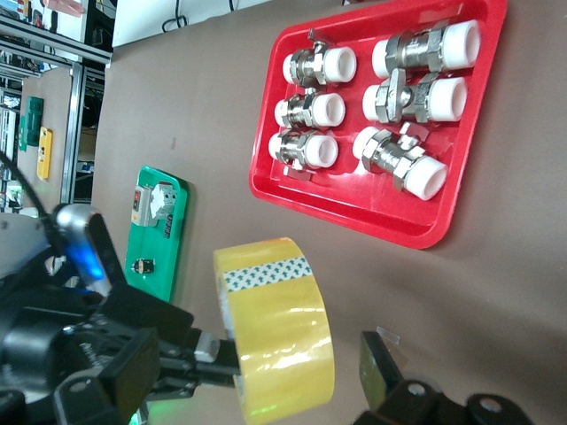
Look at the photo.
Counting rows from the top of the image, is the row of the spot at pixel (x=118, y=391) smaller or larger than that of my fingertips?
larger
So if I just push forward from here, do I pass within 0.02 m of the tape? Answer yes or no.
yes
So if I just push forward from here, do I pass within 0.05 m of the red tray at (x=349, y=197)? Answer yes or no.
no
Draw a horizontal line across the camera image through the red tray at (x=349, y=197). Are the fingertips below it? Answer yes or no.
yes
